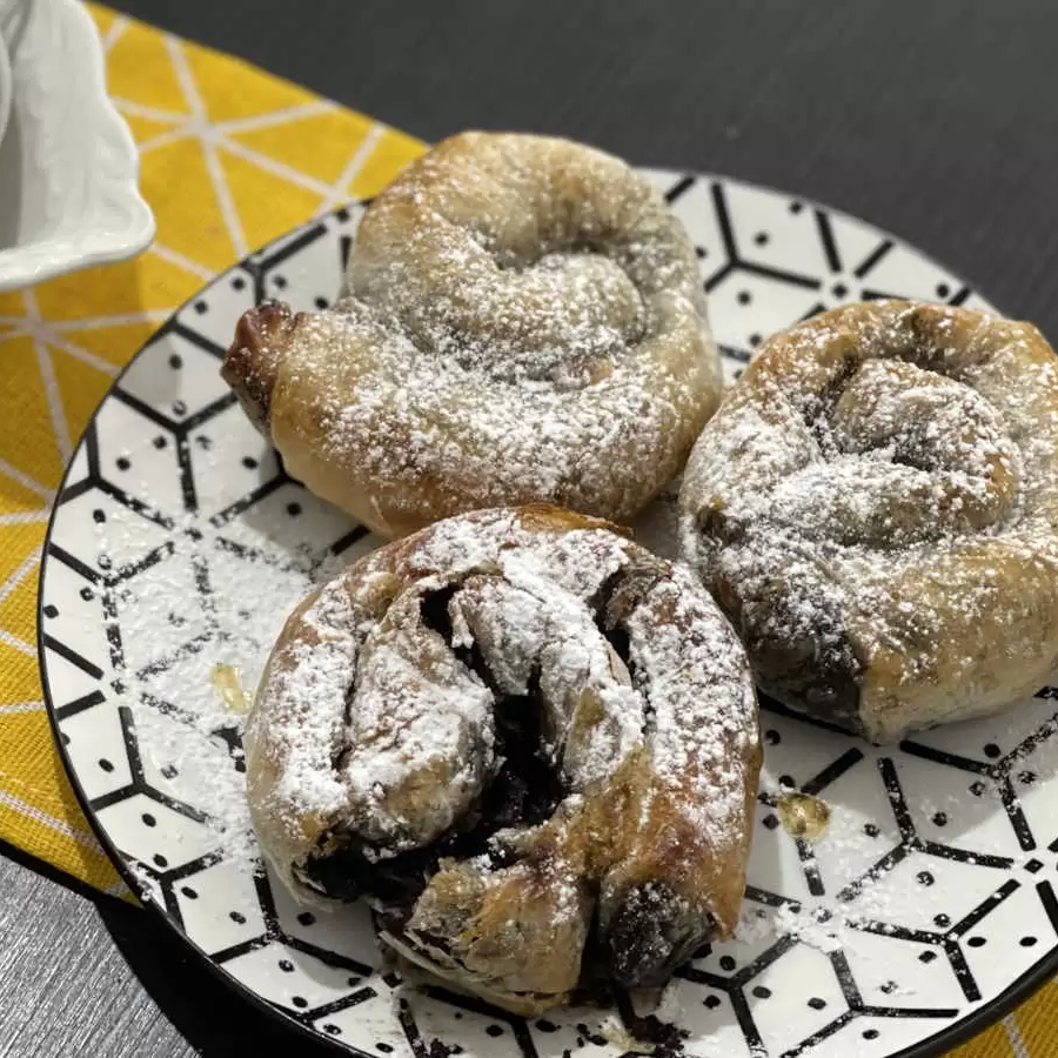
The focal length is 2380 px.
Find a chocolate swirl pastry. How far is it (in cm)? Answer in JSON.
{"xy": [511, 755], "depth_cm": 41.6}
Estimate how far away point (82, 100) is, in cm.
51.4
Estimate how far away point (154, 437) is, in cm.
48.3
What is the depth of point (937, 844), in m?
0.436
